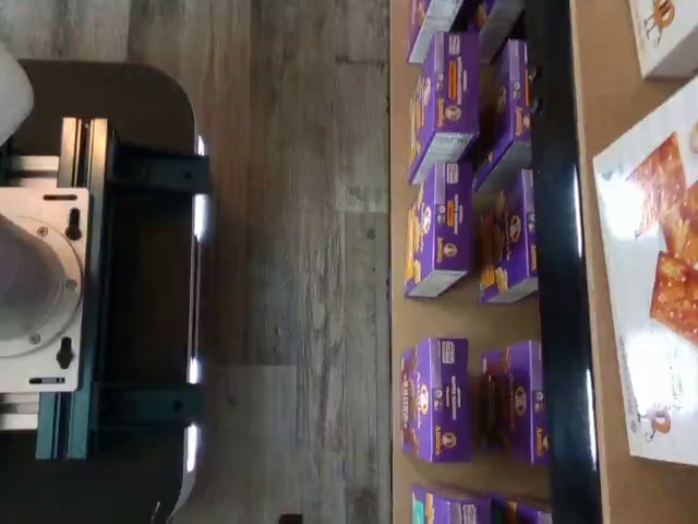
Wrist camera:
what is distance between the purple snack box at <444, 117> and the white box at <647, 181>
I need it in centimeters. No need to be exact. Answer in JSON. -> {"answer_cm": 57}
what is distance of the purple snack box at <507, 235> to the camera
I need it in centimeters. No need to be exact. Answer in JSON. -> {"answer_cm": 87}
